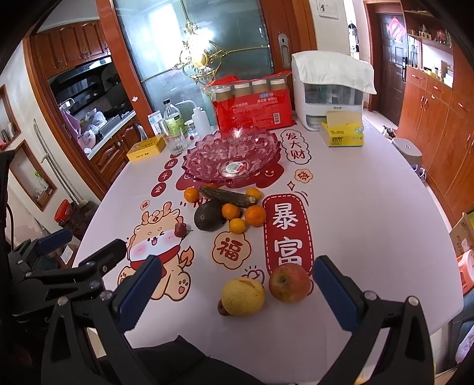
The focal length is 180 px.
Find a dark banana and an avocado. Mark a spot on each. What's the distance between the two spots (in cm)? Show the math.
Dark banana: pixel (226, 195), depth ≈ 40.9 cm
Avocado: pixel (208, 217), depth ≈ 36.9 cm
Difference across the image ≈ 5.8 cm
Depth difference = 40.9 - 36.9 = 4.0 cm
Straight-line distance = √(difference across the image² + depth difference²) = √(5.8² + 4.0²) = 7.0 cm
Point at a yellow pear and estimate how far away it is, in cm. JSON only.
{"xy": [242, 296], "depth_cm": 22.9}
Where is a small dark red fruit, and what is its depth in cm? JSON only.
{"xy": [180, 229], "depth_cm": 38.7}
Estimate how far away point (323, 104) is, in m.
0.494
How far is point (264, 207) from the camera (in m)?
0.411
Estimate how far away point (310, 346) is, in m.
0.205
